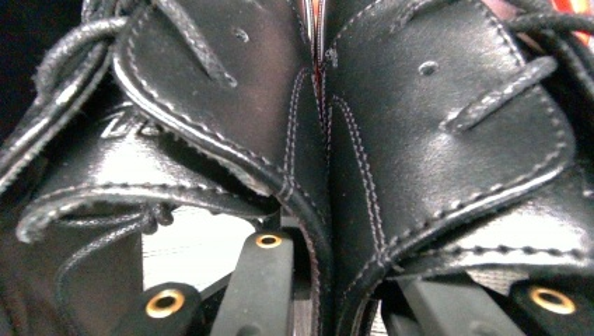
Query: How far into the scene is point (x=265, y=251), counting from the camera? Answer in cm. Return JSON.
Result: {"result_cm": 7.1}
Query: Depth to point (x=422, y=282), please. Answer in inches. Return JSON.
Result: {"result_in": 2.3}
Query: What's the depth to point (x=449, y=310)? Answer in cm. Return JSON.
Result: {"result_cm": 5.3}
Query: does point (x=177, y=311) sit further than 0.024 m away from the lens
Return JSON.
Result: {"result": true}
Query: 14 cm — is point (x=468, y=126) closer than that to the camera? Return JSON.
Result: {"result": true}
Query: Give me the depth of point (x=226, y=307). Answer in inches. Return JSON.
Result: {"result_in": 2.2}
